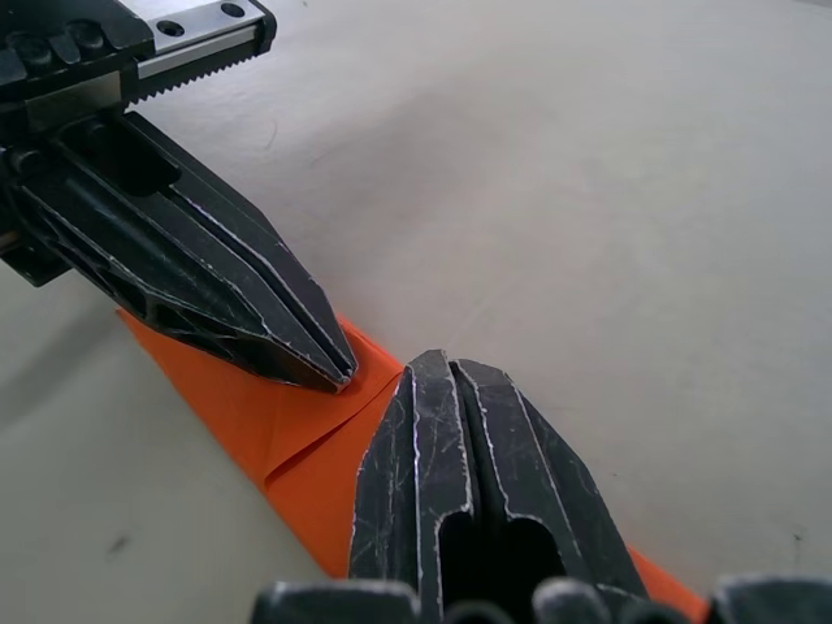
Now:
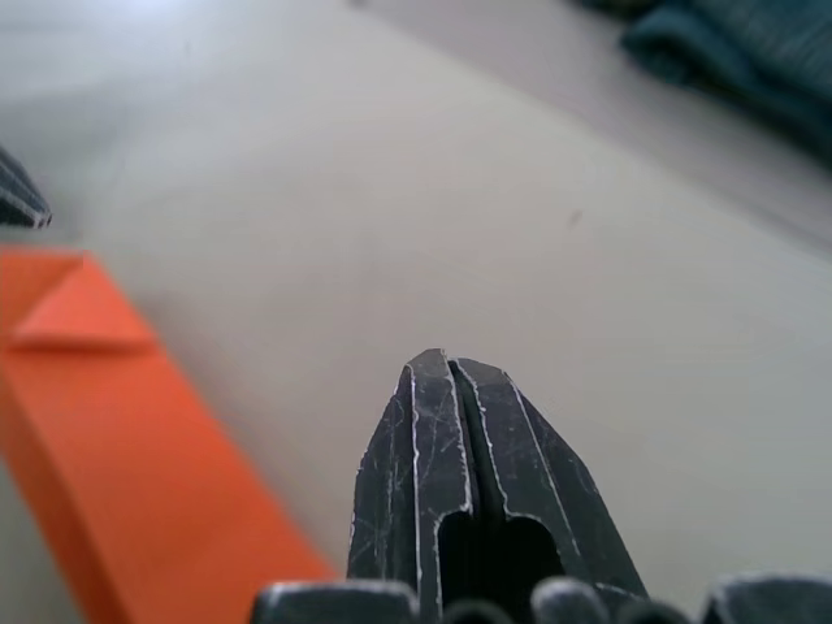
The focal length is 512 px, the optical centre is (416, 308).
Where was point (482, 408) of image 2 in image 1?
on the gripper
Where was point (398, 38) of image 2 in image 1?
out of view
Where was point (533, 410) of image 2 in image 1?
on the gripper
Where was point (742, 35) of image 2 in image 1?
out of view
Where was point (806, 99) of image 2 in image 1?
out of view
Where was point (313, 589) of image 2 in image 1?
on the gripper
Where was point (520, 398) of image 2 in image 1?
on the gripper
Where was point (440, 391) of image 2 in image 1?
on the gripper
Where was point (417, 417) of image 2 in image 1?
on the gripper
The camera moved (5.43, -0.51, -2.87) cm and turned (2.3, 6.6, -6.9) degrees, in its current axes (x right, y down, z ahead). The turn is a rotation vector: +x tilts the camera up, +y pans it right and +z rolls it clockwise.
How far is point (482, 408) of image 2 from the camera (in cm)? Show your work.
Match in image 1: it moves with the camera, so can't triangulate
Depth ≈ 7.2 cm
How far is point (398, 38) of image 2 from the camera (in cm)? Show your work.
Match in image 1: out of view, so can't triangulate
Depth ≈ 33.4 cm
